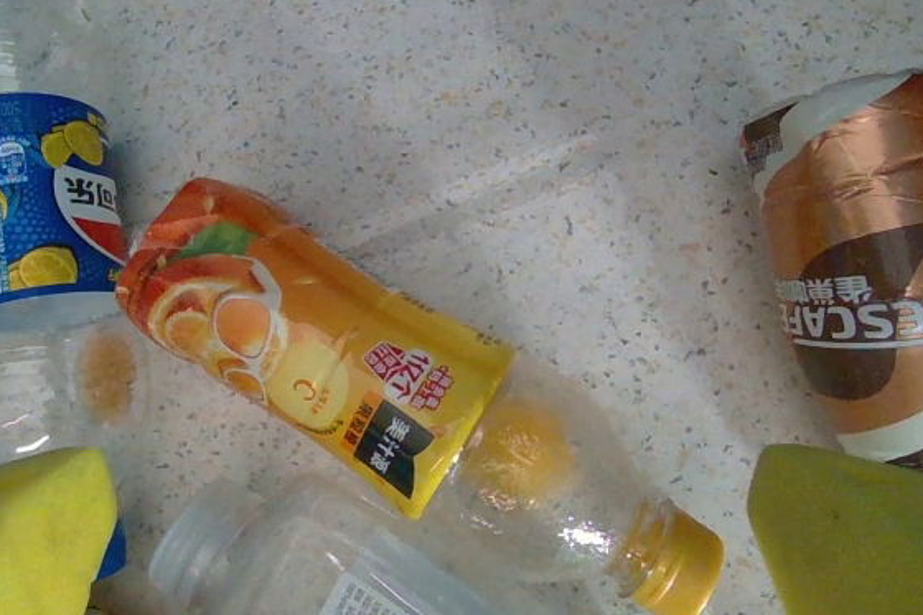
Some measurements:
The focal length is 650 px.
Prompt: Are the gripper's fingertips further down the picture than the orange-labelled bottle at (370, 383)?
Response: Yes.

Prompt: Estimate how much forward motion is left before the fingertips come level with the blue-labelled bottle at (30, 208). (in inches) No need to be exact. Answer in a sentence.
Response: The fingertips would come level with the blue-labelled bottle at (30, 208) after a forward move of 5 inches.

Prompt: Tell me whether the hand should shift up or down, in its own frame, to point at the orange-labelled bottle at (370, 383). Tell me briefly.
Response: It's down in the gripper's frame.

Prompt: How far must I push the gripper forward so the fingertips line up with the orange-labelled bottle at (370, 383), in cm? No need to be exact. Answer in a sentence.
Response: To be level with the orange-labelled bottle at (370, 383), the gripper must still advance 8 centimeters.

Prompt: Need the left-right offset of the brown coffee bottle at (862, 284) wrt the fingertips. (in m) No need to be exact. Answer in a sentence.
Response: Measured left/right from the fingertips, the brown coffee bottle at (862, 284) sits 0.12 meters right.

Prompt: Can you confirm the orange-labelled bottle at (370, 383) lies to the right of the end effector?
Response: no

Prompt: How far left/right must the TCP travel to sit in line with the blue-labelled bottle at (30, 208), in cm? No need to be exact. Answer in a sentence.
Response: With respect to the gripper tips, the lateral displacement of the blue-labelled bottle at (30, 208) is 14 centimeters left.

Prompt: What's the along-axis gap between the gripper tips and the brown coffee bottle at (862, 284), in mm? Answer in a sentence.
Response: Measured along the approach axis, the fingertips are short of the brown coffee bottle at (862, 284) by 87 millimeters.

